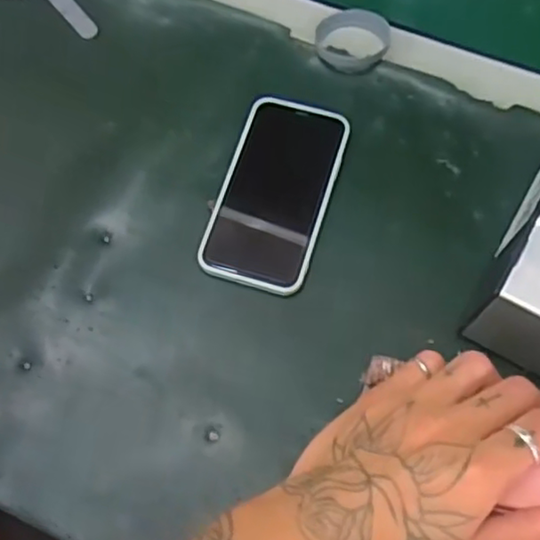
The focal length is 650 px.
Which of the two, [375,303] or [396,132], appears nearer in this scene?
[375,303]

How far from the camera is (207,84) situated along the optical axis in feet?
1.65

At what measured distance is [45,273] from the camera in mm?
441

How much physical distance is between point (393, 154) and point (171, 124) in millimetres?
166

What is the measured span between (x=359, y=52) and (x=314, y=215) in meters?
0.14

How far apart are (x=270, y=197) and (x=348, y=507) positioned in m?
0.23

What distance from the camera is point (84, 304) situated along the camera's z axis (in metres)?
0.43

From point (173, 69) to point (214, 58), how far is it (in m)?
0.03

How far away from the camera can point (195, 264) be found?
44.8 centimetres

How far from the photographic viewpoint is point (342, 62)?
510 mm

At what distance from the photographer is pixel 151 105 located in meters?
0.50

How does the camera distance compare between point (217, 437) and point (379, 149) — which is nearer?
point (217, 437)

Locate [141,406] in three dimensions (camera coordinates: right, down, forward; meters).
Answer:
(-0.082, 0.087, 0.413)

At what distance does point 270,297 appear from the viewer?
44.4cm

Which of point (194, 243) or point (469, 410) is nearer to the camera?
point (469, 410)

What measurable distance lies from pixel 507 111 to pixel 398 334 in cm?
19.0

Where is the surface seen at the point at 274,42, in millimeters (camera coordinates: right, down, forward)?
(3, -178, 516)

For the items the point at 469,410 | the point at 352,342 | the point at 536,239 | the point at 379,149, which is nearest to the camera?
the point at 469,410

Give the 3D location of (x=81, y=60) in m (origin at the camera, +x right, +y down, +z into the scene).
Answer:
(-0.147, -0.163, 0.508)

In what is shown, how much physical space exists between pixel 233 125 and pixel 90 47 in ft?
0.45

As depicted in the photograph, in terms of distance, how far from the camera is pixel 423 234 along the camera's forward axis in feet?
1.50

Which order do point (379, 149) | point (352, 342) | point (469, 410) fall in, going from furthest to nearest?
point (379, 149)
point (352, 342)
point (469, 410)

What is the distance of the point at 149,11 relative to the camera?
1.713 ft
